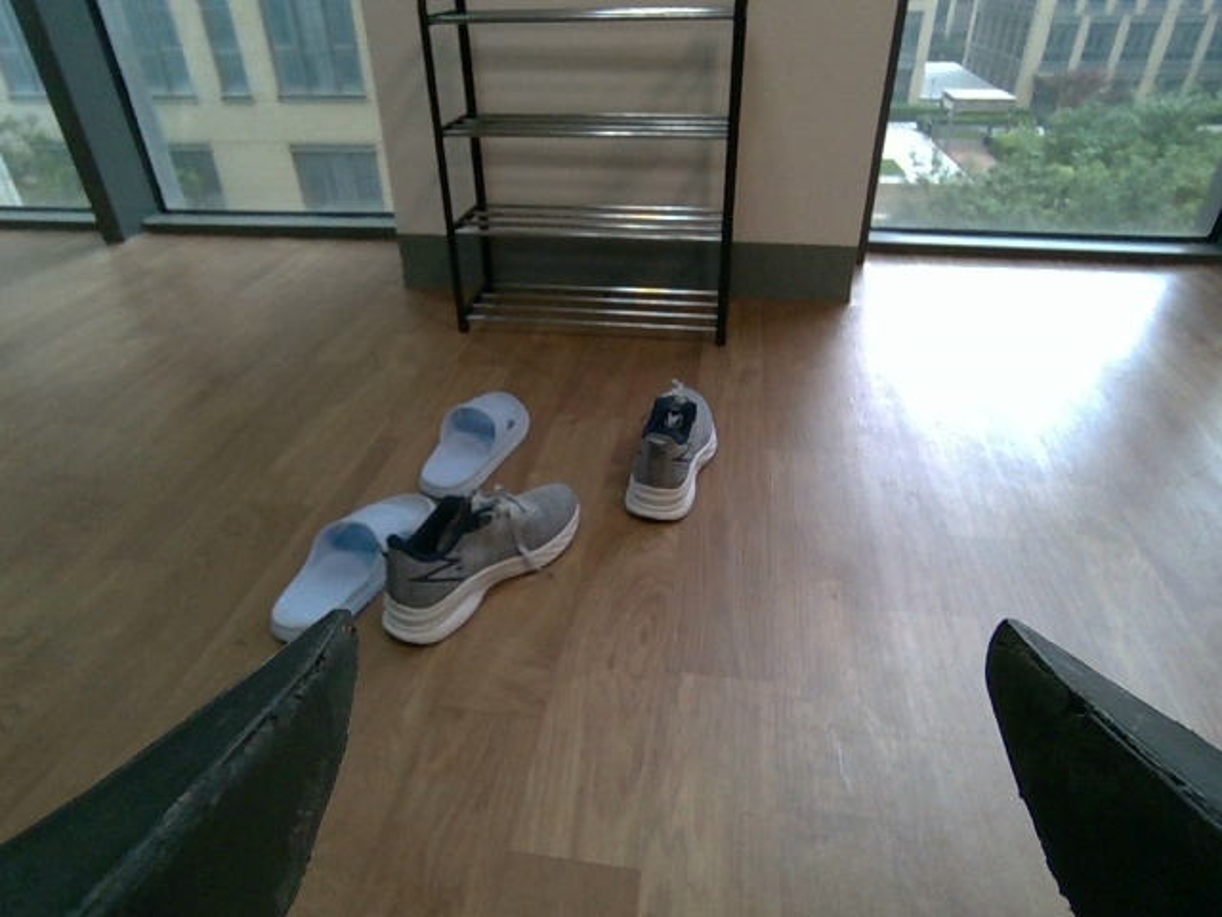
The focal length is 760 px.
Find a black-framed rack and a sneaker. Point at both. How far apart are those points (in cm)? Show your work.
Black-framed rack: at (646, 306), depth ≈ 161.4 cm
Sneaker: at (482, 539), depth ≈ 84.4 cm
Offset in the image plane ≈ 47.4 cm
Depth offset = 161.4 - 84.4 = 77.0 cm
Straight-line distance = √(offset in the image plane² + depth offset²) = √(47.4² + 77.0²) = 90.4 cm
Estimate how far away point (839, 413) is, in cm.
120.6
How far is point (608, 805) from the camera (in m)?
0.645
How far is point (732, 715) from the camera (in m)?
0.718
